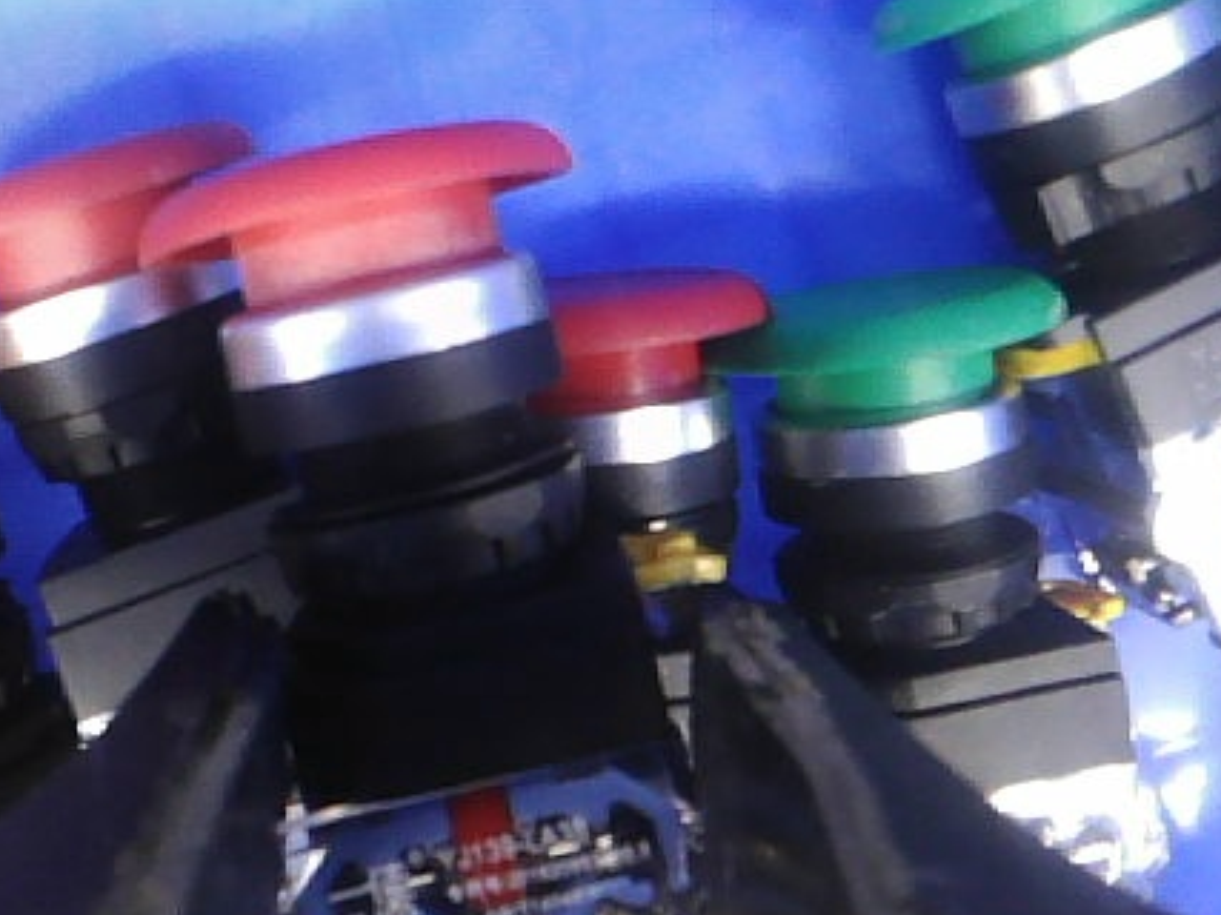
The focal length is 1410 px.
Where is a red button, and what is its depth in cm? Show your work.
Location: (636, 330)
Edge pixels: (643, 273), (654, 402)
Apparent size = sqrt((654 - 643)^2 + (402 - 273)^2) = 129 px
Actual size ≈ 1.3 cm
Distance = focal length * actual size / apparent size = 1410 * 1.3 / 129 = 14.2 cm
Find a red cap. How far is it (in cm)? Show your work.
Location: (44, 230)
Edge pixels: (57, 158), (94, 281)
Apparent size = sqrt((94 - 57)^2 + (281 - 158)^2) = 128 px
Actual size ≈ 1.2 cm
Distance = focal length * actual size / apparent size = 1410 * 1.2 / 128 = 13.2 cm
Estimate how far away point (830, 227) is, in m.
0.167
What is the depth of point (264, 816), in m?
0.101
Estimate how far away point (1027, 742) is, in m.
0.146
